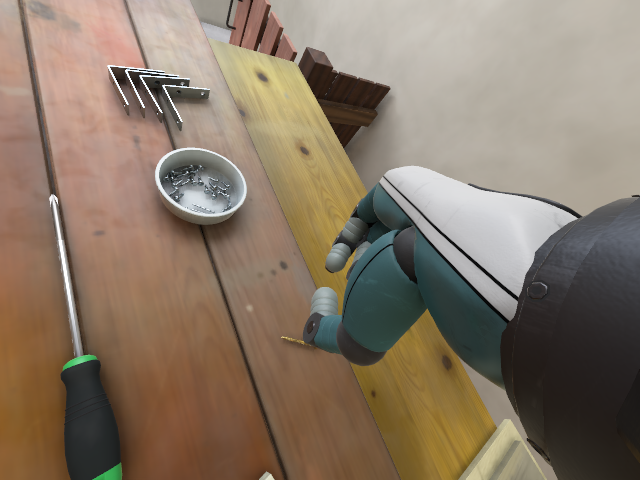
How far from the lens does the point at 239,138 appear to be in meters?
0.392

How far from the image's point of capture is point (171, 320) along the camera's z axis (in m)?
0.244

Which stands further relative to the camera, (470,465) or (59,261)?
(470,465)

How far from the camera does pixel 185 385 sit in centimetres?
22.7

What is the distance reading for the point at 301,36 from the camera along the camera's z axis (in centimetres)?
168.1

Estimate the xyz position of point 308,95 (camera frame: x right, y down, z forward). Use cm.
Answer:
(-3.2, -40.3, 73.5)

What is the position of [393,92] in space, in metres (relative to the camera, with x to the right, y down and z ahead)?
(0.351, -0.705, 1.261)

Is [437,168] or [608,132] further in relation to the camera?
[437,168]

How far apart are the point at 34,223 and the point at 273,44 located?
40.75 inches

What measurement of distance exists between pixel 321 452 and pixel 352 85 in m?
1.232

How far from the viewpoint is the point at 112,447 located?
174 millimetres

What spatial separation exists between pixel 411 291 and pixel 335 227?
46.6cm

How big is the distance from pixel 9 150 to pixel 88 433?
25.7cm

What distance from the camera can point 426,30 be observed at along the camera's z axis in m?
1.097

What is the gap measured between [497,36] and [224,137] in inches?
42.87

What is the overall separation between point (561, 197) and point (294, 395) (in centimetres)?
105.9

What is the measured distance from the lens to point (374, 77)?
1.326 m

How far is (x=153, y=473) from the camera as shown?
19.4 cm

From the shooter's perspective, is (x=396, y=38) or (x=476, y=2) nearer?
(x=476, y=2)

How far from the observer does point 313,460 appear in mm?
249

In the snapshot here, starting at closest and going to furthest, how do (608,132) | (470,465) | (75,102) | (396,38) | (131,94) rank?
(75,102) < (131,94) < (470,465) < (608,132) < (396,38)

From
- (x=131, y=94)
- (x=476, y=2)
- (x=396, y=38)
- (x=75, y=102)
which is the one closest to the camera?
(x=75, y=102)

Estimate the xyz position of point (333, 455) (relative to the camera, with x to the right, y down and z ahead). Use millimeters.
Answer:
(13, 212, 259)
